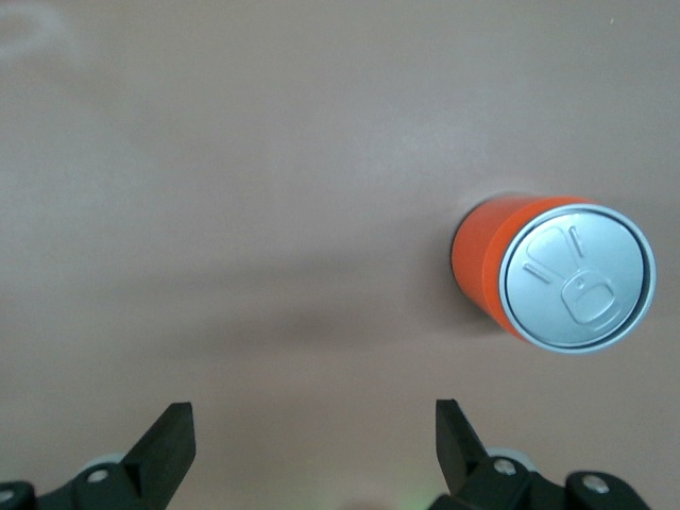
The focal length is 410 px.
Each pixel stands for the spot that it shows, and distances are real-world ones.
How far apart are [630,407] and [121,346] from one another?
0.846 meters

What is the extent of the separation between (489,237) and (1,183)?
0.747 meters

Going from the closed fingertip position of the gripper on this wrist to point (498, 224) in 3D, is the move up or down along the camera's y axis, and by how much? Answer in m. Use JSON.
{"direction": "up", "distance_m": 0.097}

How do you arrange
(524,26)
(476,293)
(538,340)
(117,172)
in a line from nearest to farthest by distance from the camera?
1. (538,340)
2. (476,293)
3. (524,26)
4. (117,172)

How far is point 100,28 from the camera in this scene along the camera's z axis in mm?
612

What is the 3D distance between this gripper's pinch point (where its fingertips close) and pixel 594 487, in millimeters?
99

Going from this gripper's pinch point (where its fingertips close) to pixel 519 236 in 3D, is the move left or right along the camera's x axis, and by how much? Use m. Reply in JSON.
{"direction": "right", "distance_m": 0.199}

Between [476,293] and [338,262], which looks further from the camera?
[338,262]

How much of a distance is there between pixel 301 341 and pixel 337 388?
0.099 meters

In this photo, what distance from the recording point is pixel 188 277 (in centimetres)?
66.5

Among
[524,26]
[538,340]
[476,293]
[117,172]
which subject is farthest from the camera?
[117,172]

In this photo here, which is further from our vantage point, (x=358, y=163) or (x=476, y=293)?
(x=358, y=163)

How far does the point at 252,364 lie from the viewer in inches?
26.85

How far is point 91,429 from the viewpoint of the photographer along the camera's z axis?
0.715 metres

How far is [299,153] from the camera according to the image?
62.7 centimetres

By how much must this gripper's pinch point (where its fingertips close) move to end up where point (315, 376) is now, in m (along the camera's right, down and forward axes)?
(-0.035, 0.139, 0.516)

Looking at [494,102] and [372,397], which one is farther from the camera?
[372,397]

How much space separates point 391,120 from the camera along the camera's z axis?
613mm

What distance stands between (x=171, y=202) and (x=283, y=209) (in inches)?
7.02

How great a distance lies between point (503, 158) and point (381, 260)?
237 millimetres

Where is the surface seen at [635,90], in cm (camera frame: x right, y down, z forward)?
(42.5, -24.0, 59.0)

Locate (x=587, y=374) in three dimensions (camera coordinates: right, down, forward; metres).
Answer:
(0.394, 0.190, 0.656)

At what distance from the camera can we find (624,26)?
1.895 feet

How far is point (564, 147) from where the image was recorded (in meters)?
0.606

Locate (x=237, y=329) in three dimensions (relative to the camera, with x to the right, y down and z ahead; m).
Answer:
(-0.172, 0.120, 0.674)

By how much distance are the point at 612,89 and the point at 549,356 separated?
1.352ft

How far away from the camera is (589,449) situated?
0.675m
